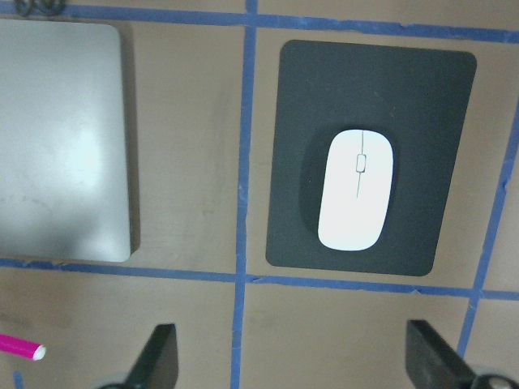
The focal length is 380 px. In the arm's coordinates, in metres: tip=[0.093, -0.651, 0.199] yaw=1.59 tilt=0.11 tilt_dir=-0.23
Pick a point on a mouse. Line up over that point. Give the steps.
Mouse: pixel (359, 162)
Spot straight below the gripper: (279, 208)
Gap right in the image ≈ 0.069 m
Gap up in the image ≈ 0.046 m
Image right, in the arm's axes = (cos(yaw), sin(yaw)) = (cos(1.59), sin(1.59)) = (-0.019, 1.000)
Image up, in the arm's axes = (-sin(yaw), cos(yaw)) = (-1.000, -0.019)
Move = gap right · image right + gap up · image up = 0.069 · (-0.019, 1.000) + 0.046 · (-1.000, -0.019) = (-0.047, 0.068) m
Target = tip + move = (0.093, -0.651) + (-0.047, 0.068) = (0.046, -0.583) m
Distance to move = √((-0.047)² + 0.068²) = 0.083 m
Lined up before the move (within 0.02 m)? 0.083 ≥ 0.02, so no
